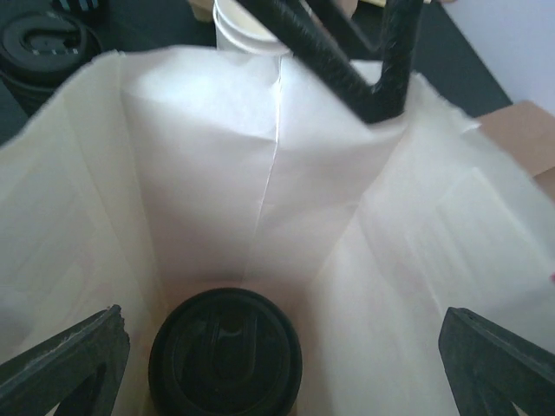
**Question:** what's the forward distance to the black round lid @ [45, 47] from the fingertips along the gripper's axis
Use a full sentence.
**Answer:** The approach-axis offset between the TCP and the black round lid @ [45, 47] is 24.6 centimetres.

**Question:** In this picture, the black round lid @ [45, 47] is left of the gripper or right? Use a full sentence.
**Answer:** For alignment with the black round lid @ [45, 47], the direction of travel is left.

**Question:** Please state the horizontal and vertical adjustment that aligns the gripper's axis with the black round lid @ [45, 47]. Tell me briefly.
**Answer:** Go 20.4 centimetres to the left and 7.1 centimetres up.

